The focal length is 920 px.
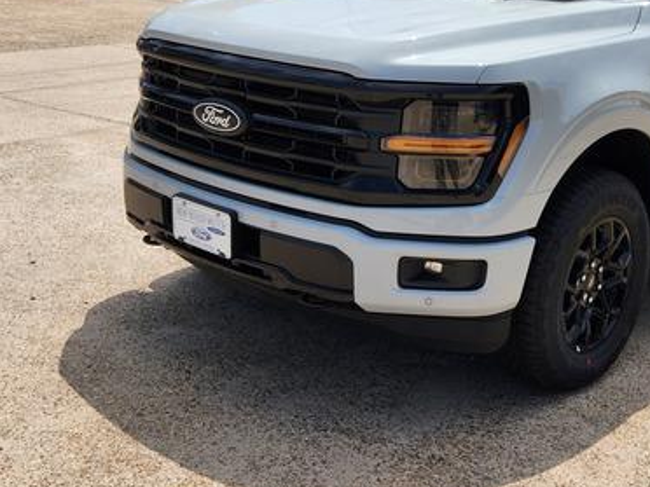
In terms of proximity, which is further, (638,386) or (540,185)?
(638,386)

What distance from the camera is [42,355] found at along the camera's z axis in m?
3.67

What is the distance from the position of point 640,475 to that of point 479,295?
772 millimetres

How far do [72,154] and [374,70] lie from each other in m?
4.05

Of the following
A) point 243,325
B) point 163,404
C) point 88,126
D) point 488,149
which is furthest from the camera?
point 88,126

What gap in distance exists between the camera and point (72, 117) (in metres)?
7.36

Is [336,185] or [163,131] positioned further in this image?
[163,131]

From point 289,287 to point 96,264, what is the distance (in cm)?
182

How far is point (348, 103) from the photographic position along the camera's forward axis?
9.13ft

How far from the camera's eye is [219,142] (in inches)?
126

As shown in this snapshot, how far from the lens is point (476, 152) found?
2739 mm

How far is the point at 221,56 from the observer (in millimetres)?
3108

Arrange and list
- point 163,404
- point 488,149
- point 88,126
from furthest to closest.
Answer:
point 88,126, point 163,404, point 488,149

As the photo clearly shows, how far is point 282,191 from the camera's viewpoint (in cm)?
300

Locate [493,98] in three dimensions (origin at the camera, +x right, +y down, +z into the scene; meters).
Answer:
(0.50, -0.43, 2.71)

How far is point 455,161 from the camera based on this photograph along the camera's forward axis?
9.02 feet

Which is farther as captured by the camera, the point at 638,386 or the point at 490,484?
the point at 638,386

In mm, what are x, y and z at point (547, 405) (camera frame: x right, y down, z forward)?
(796, 581, 3284)

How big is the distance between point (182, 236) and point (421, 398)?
1021 millimetres

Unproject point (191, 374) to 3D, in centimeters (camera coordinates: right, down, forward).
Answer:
(-47, 46, 352)

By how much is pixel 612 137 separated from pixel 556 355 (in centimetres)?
80

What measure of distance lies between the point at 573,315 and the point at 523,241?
580 millimetres

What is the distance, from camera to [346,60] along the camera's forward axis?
2752 mm
